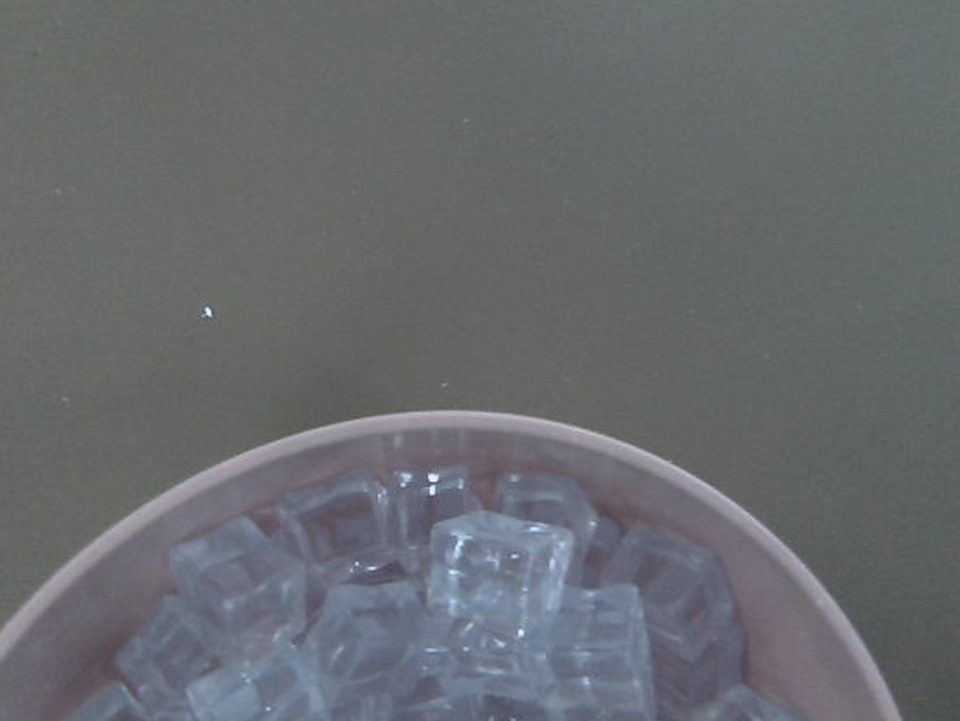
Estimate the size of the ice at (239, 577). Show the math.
True size ~ 2.8 cm
Opposite edges: (215, 528), (273, 643)
Size in pixels = sqrt((273 - 215)**2 + (643 - 528)**2) = 129 px
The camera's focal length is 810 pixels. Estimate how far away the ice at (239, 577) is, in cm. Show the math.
Depth = focal length * true size / size in pixels = 810 * 2.8 / 129 = 17.6 cm
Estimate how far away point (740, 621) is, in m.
0.190
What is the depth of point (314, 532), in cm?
18.3
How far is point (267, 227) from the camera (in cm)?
25.3
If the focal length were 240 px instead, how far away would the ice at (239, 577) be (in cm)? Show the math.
Depth = focal length * true size / size in pixels = 240 * 2.8 / 129 = 5.2 cm
